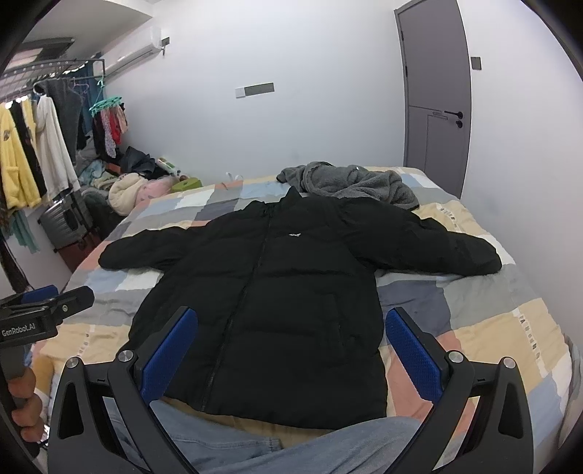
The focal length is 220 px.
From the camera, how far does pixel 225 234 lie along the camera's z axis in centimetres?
65.3

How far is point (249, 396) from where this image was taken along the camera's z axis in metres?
0.264

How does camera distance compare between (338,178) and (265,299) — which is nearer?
(265,299)

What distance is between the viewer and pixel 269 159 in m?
1.938

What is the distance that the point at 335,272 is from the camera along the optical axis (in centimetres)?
47.3

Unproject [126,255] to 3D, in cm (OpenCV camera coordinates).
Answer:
(-56.1, 4.0, 62.0)

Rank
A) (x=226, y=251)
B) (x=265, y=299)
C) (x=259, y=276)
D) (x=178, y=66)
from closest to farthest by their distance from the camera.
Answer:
1. (x=265, y=299)
2. (x=259, y=276)
3. (x=226, y=251)
4. (x=178, y=66)

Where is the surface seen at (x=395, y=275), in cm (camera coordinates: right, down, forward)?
(25.8, 7.6, 50.3)

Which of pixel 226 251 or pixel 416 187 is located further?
pixel 416 187

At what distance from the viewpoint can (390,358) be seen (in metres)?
0.347

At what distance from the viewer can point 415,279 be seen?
1.581 ft

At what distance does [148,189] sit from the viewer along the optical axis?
1.594 metres

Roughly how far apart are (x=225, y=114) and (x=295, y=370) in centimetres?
197.5

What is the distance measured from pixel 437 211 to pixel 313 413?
776 millimetres

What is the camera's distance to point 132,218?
39.76 inches

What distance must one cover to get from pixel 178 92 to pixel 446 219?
215.5cm

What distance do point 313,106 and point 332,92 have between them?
21.4 centimetres

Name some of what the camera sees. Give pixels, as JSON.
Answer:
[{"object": "clothes rack", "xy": [104, 67]}]
